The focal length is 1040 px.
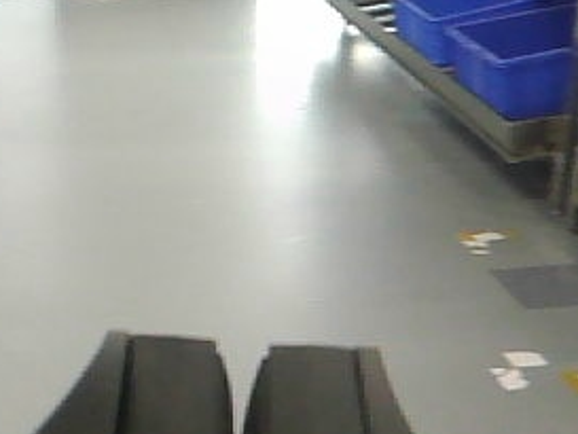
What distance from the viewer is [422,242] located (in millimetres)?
2383

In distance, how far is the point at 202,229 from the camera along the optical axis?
2385mm

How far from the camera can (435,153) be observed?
290.1 cm

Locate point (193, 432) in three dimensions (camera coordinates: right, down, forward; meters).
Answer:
(-0.009, 0.020, 0.097)

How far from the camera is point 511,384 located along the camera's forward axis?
6.165 feet

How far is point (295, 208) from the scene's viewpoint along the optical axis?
252.4cm

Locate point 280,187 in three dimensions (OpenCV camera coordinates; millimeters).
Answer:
(-21, -74, 2630)

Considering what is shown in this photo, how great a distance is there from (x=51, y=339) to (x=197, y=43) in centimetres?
209.4

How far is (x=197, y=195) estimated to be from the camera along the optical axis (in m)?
2.56

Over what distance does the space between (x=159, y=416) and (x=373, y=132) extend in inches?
116.94

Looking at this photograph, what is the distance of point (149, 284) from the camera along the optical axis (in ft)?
7.01

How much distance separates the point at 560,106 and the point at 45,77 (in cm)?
169.6

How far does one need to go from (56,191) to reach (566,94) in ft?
4.02

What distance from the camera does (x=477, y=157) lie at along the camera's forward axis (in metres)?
2.88

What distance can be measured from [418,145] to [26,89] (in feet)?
4.11

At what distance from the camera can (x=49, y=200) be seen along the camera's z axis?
2493 millimetres

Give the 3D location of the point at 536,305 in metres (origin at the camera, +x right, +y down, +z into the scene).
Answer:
(0.493, 0.177, 2.146)

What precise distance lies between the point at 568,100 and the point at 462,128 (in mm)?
702
